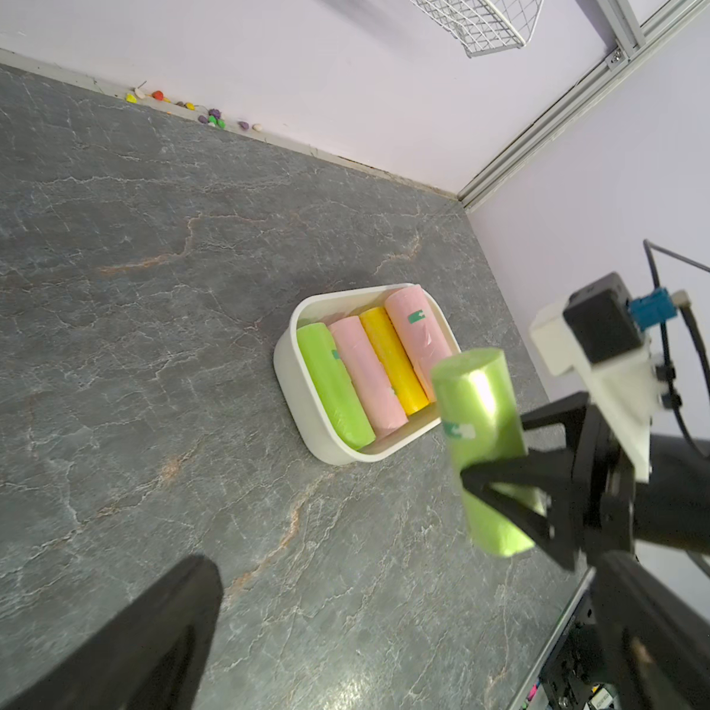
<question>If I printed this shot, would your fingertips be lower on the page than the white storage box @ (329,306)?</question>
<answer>Yes</answer>
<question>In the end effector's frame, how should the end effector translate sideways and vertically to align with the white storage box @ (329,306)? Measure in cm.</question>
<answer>Left 7.1 cm / down 6.1 cm</answer>
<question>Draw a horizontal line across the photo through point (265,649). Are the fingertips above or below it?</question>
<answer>Above</answer>
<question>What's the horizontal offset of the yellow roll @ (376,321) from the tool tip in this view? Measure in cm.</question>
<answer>Left 2.4 cm</answer>
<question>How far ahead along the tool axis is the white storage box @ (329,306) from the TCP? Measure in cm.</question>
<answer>32.7 cm</answer>
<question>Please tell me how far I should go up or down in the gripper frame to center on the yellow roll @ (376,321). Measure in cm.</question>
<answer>Down 9.1 cm</answer>
